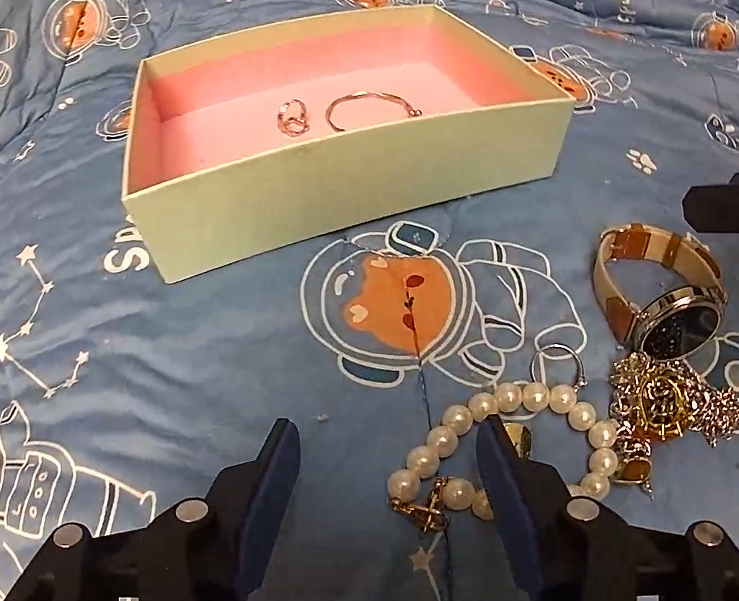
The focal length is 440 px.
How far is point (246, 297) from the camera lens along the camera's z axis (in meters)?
0.166

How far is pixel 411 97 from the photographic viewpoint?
0.259 meters

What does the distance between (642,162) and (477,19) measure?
0.192 meters

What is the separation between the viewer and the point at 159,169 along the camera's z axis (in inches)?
8.27

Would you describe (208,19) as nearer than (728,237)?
No

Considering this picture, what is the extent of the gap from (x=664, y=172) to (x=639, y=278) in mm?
103

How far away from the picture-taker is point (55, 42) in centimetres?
26.9

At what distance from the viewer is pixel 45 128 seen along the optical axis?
265 millimetres

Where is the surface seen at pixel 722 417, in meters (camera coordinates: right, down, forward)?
(0.132, 0.043, 0.122)

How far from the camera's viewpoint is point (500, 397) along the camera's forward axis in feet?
0.442

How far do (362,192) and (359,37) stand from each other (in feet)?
0.509

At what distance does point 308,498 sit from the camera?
117 mm

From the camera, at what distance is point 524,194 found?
0.664 feet

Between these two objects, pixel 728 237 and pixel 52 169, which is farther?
pixel 52 169

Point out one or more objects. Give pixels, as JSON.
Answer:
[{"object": "pearl bracelet", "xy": [536, 400]}]

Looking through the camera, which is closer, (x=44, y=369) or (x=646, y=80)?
(x=44, y=369)

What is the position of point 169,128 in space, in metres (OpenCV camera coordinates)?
(-0.128, -0.109, 0.246)

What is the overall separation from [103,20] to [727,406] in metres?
0.509
